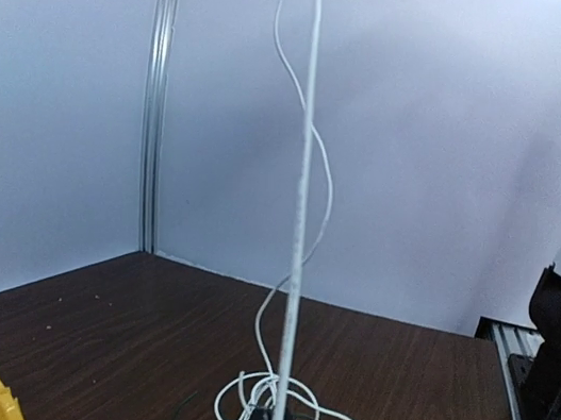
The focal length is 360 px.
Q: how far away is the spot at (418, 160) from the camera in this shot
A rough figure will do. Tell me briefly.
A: Its depth is about 54cm.
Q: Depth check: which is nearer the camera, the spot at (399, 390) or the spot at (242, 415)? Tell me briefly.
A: The spot at (242, 415), it seems.
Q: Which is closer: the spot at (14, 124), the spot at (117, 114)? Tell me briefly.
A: the spot at (14, 124)
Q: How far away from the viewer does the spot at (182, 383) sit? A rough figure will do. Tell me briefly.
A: Depth: 32cm.
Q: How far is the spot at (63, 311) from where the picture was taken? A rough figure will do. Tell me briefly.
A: It's roughly 43cm from the lens.
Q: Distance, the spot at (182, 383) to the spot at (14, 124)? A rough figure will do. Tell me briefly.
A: Approximately 48cm.
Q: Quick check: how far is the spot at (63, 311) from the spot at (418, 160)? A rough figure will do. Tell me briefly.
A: roughly 58cm
